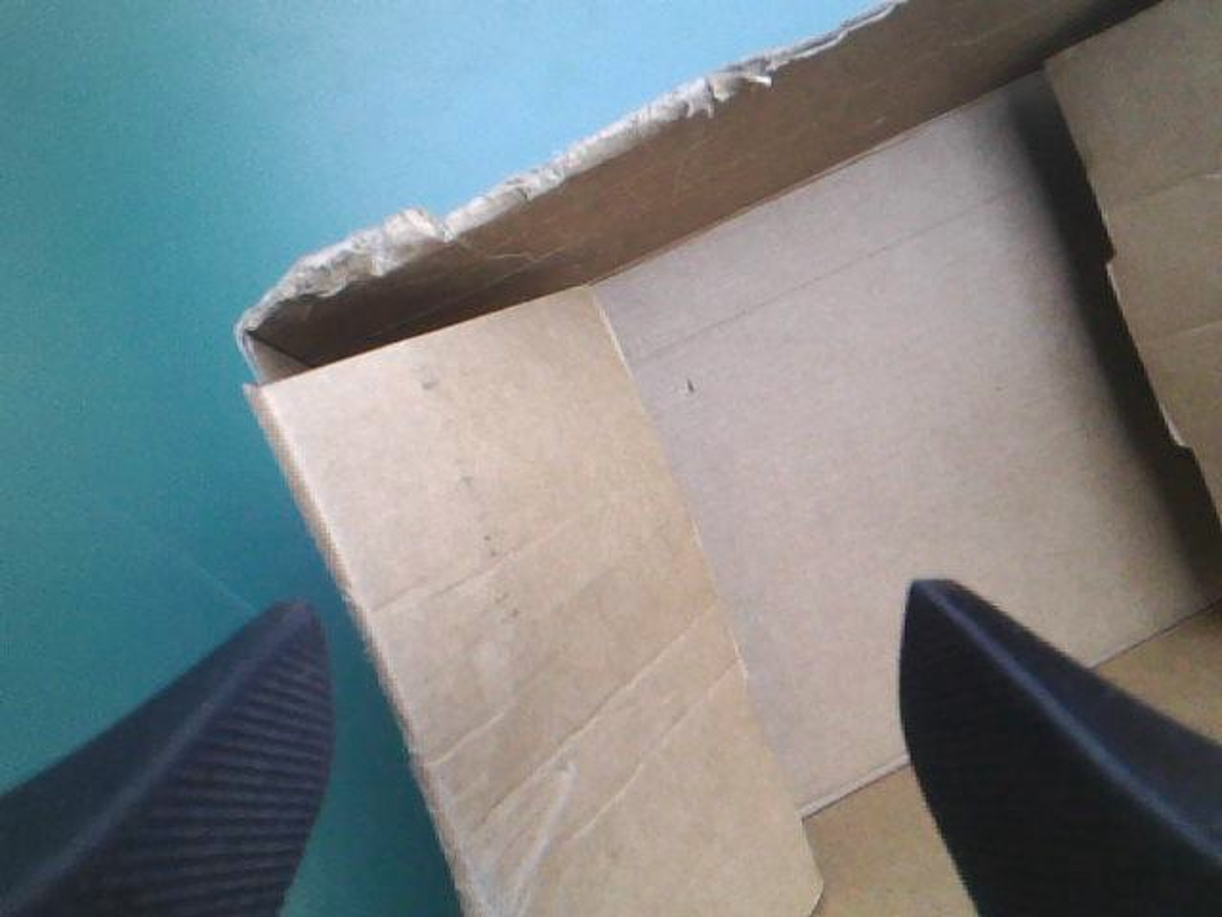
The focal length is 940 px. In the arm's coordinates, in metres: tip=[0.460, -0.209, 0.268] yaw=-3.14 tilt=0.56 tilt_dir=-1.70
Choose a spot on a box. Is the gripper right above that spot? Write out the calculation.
Box: at (825, 335)
Spot straight below the gripper: (563, 620)
Gap right in the picture ≈ 0.089 m
Gap up in the picture ≈ 0.091 m
Picture right, in the arm's axes = (cos(yaw), sin(yaw)) = (cos(-3.14), sin(-3.14)) = (-1.000, -0.002)
Picture up, in the arm's axes = (-sin(yaw), cos(yaw)) = (0.002, -1.000)
Move = gap right * picture right + gap up * picture up = 0.089 * (-1.000, -0.002) + 0.091 * (0.002, -1.000) = (-0.089, -0.091) m
New position = tip + move = (0.460, -0.209) + (-0.089, -0.091) = (0.371, -0.300) m
Length of the move = sqrt((-0.089)^2 + (-0.091)^2) = 0.127 m
Lined up (within 0.02 m)? 0.127 >= 0.02, so no
